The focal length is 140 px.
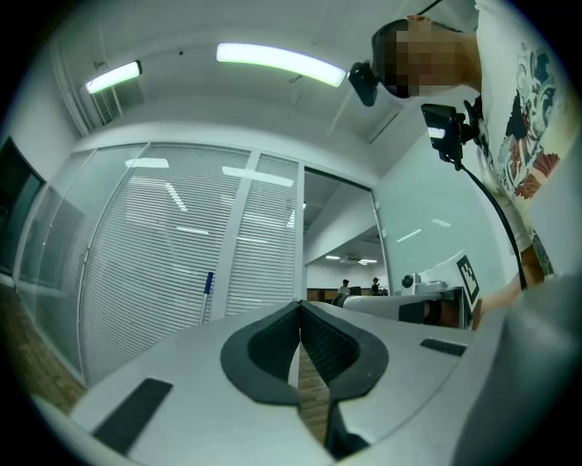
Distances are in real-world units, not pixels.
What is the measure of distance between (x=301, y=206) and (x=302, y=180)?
29.0cm

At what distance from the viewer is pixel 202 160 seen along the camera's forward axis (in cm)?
101.2

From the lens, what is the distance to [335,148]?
5.286 ft

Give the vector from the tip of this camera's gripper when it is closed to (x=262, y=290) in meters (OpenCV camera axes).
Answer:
(-0.207, 0.297, 0.678)

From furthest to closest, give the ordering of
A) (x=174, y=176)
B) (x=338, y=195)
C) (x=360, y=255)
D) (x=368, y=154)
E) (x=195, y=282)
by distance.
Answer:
1. (x=360, y=255)
2. (x=338, y=195)
3. (x=368, y=154)
4. (x=174, y=176)
5. (x=195, y=282)

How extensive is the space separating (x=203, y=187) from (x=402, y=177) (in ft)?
5.786

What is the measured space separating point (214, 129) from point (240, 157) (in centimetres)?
57.2

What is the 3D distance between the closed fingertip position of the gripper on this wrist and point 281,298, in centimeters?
78.2

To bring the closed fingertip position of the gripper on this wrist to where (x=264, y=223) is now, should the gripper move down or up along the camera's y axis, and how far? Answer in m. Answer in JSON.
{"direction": "up", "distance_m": 0.123}

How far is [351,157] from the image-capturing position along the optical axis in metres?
1.649

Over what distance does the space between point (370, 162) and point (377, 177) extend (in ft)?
1.077

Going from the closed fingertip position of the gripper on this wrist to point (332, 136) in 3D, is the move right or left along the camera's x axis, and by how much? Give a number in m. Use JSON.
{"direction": "right", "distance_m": 0.545}

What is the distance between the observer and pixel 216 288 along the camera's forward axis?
2.307 ft

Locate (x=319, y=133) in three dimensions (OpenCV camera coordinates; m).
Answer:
(0.345, -1.411, 1.674)

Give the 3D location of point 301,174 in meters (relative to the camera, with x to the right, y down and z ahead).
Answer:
(0.060, -0.563, 1.248)

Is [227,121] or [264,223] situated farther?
[227,121]

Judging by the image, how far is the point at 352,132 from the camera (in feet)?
6.850

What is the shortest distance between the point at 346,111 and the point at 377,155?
92.5 cm

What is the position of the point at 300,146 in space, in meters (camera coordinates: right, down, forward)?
(0.062, -0.996, 1.415)

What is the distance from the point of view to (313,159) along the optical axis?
53.94 inches

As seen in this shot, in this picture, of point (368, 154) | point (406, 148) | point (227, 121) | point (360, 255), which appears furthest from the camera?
point (360, 255)

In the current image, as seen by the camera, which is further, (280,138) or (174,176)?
(280,138)

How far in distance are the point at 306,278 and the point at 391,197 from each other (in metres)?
4.254

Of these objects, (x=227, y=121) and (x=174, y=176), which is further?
(x=227, y=121)

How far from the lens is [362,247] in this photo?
202.16 inches

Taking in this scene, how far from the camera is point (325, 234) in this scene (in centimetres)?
381.3

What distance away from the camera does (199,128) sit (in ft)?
3.681
